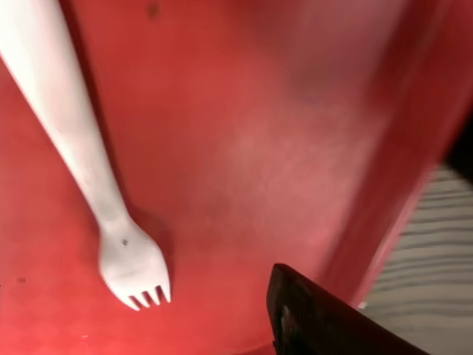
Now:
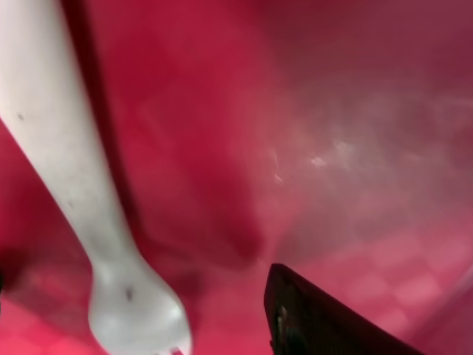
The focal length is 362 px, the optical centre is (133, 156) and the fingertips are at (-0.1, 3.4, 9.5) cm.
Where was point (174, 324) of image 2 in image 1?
[156, 267]
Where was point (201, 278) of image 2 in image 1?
[173, 235]
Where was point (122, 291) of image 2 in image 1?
[121, 241]
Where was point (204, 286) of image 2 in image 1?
[175, 241]
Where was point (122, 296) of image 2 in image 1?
[121, 245]
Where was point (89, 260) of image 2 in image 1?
[97, 220]
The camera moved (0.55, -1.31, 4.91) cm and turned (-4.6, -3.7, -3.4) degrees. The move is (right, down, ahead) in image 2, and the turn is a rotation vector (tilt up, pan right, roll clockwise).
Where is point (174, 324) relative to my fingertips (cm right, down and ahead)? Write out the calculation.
Same point in image 1: (156, 267)
Lens distortion: small
Without the rotation = (156, 267) rotated by (4.6, 3.7, 3.4) degrees = (173, 238)
Shift in y = 238 - 324 = -86 px
Pixels from centre = 238 - 156 = 82 px
Depth = (focal length * move down - pixels from centre * move ahead) / shift = (362 * (-1.31) - 82 * 4.91) / (-86) = (-474.22 - 402.62) / (-86) = -876.84 / (-86) = 10.2 cm
Right of the camera = (x - centre x) * depth / focal length = (174 - 133) * 10.2 / 362 = 1.2 cm
Down from the camera = (y - centre y) * depth / focal length = (324 - 156) * 10.2 / 362 = 4.7 cm
Offset = (right, down, depth) - fingertips = (1.2, 4.7, 10.2) - (-0.1, 3.4, 9.5) = (1.3, 1.3, 0.7) cm
If I closed now, would that point be between the fingertips? maybe
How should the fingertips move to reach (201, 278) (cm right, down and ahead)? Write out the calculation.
Same point in image 1: (173, 235)
Lens distortion: small
Without the rotation = (173, 235) rotated by (4.6, 3.7, 3.4) degrees = (192, 208)
Shift in y = 208 - 278 = -70 px
Pixels from centre = 208 - 156 = 52 px
Depth = (focal length * move down - pixels from centre * move ahead) / shift = (362 * (-1.31) - 52 * 4.91) / (-70) = (-474.22 - 255.32) / (-70) = -729.54 / (-70) = 10.4 cm
Right of the camera = (x - centre x) * depth / focal length = (201 - 133) * 10.4 / 362 = 2.0 cm
Down from the camera = (y - centre y) * depth / focal length = (278 - 156) * 10.4 / 362 = 3.5 cm
Offset = (right, down, depth) - fingertips = (2.0, 3.5, 10.4) - (-0.1, 3.4, 9.5) = (2.1, 0.1, 0.9) cm
If I closed now, would that point be between the fingertips? maybe
